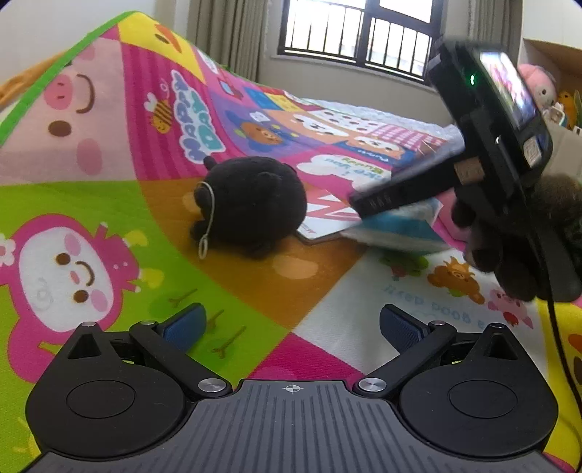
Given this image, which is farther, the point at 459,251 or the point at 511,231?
the point at 459,251

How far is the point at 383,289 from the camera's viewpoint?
0.203 meters

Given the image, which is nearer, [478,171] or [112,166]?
[478,171]

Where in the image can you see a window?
[357,32]

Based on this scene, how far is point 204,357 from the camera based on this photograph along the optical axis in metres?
0.137

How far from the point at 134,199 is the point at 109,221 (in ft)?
0.121

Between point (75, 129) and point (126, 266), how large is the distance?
0.126 meters

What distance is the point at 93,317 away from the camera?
0.127 m

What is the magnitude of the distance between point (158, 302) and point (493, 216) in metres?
0.215

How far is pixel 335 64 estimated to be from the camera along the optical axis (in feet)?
5.950

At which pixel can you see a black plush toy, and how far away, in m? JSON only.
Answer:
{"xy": [251, 203], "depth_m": 0.190}

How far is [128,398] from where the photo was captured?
1.90 inches

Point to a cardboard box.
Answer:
(560, 138)

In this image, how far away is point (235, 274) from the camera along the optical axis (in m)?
0.195

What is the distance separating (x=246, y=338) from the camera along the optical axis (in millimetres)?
152

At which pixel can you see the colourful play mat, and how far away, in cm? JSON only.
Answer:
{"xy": [108, 163], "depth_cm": 18.6}

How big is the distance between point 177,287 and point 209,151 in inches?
8.76

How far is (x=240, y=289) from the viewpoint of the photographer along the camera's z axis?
18.5 centimetres

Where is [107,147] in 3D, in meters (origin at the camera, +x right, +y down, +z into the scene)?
(-0.162, -0.082, 0.186)

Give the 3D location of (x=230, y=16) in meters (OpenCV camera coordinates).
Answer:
(-0.456, -1.636, 1.439)

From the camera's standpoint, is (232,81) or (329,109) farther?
(329,109)
